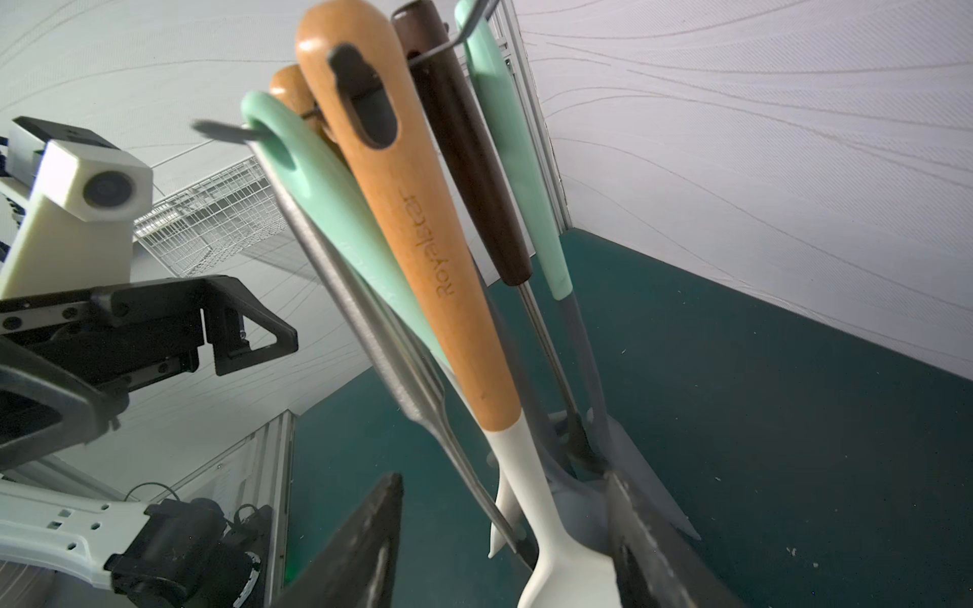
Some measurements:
- Shift needed to aim at the mint-green-handled spatula at (498,98), excluding any forward motion (inches)?
- 0.1 inches to the left; 3.6 inches up.
- What's the remaining forward stroke to the mint-green-handled spatula at (498,98) (inches)?
- 3.0 inches.
